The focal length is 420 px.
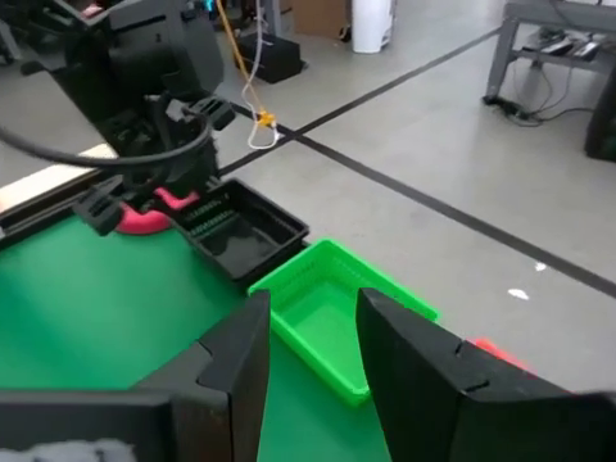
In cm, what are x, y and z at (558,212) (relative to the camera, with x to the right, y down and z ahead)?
(102.7, -7.6, 179.6)

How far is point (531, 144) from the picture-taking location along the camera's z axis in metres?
2.18

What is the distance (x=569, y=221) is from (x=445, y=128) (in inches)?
33.34

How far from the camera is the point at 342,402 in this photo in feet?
1.27

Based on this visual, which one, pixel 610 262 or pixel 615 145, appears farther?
pixel 615 145

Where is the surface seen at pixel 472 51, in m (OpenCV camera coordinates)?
(1.193, -1.305, 3.140)

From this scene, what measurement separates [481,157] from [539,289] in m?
0.85

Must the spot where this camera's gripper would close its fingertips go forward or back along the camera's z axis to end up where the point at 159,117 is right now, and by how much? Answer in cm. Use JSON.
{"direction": "forward", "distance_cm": 22.0}

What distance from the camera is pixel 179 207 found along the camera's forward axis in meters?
0.53

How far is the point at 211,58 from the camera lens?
31.4 cm

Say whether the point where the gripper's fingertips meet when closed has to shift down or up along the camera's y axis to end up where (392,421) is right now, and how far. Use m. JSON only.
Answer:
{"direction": "down", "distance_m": 0.019}

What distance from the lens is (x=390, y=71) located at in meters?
3.00

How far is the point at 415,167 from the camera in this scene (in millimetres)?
2099

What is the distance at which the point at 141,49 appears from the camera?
0.28 meters

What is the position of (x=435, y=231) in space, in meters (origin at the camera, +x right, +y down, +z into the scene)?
(0.516, 0.003, 1.750)

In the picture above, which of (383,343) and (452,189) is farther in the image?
(452,189)

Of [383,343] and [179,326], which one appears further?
[179,326]

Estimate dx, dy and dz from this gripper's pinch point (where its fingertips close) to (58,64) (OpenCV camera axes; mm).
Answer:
(-183, -141, 178)

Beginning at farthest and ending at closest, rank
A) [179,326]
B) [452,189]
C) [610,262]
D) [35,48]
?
[452,189], [610,262], [179,326], [35,48]

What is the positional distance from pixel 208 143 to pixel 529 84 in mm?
2799

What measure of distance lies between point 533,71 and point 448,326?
2.11 metres

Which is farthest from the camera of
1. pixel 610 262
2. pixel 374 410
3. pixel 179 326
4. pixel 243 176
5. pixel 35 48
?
pixel 243 176

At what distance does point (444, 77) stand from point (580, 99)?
78.9 centimetres

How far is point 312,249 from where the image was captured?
1.480ft

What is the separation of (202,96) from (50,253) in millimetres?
407

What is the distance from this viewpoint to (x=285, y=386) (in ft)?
1.32

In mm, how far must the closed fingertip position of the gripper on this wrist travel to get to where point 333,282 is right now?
374
